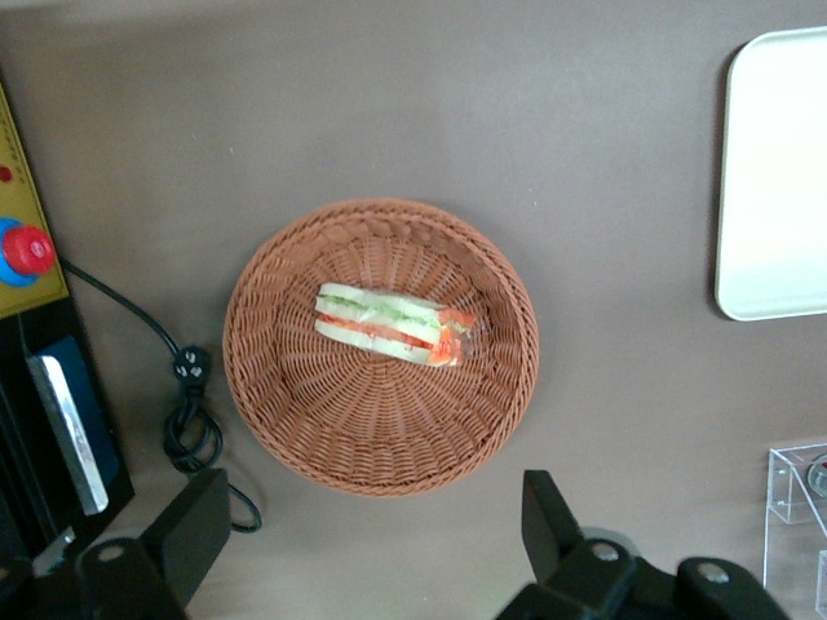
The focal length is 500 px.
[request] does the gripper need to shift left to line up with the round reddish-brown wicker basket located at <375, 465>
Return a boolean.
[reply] true
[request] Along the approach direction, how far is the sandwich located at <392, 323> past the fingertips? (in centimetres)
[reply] Roughly 25.7 centimetres ahead of the tips.
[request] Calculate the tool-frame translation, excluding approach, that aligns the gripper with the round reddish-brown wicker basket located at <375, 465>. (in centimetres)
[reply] Move 3.0 centimetres left and 16.2 centimetres down.
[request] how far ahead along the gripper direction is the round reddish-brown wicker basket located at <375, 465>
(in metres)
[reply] Approximately 0.340 metres.
